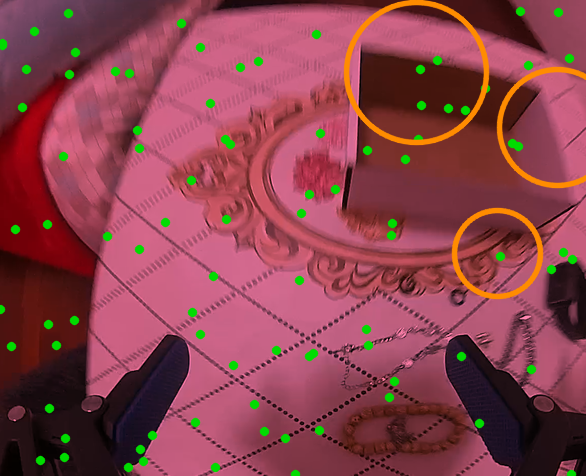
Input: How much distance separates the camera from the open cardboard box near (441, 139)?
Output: Depth: 258 millimeters.
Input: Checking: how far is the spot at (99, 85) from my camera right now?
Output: It's roughly 296 millimeters from the lens.
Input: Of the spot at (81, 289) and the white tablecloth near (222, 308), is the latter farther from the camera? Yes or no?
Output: No.
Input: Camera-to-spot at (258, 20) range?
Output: Depth: 336 millimeters.
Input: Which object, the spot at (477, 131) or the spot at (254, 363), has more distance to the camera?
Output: I'd go with the spot at (477, 131).
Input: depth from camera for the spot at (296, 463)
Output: I'd estimate 191 millimeters.
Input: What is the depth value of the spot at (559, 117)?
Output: Looks like 260 millimeters.
